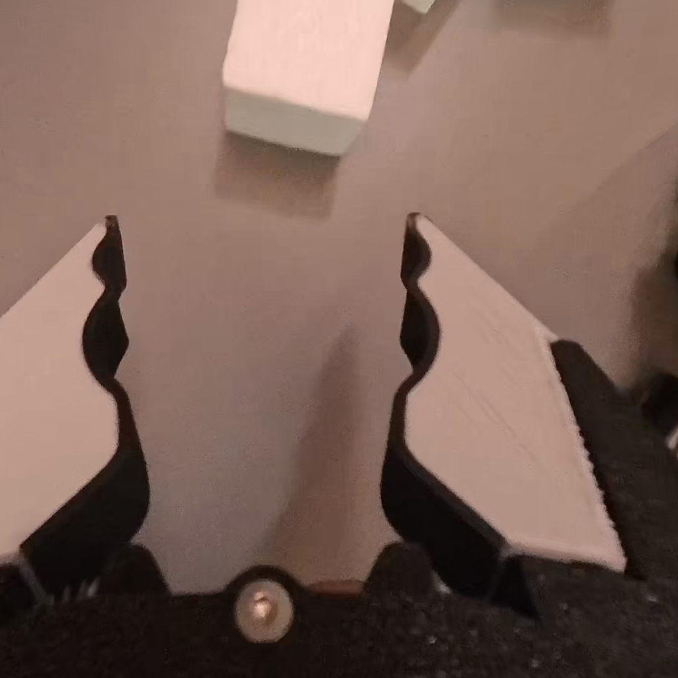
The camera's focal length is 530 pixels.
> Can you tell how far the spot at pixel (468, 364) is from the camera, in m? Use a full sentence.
From the lens, the spot at pixel (468, 364) is about 0.092m away.
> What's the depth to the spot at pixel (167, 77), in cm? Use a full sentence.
The camera is separated from the spot at pixel (167, 77) by 19.3cm.
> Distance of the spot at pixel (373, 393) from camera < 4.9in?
no
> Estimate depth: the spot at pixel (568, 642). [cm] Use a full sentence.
In this image, the depth of the spot at pixel (568, 642) is roughly 5.7cm.
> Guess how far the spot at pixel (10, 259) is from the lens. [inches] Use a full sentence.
The camera sees the spot at pixel (10, 259) at a depth of 7.4in.
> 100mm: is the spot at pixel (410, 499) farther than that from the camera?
no
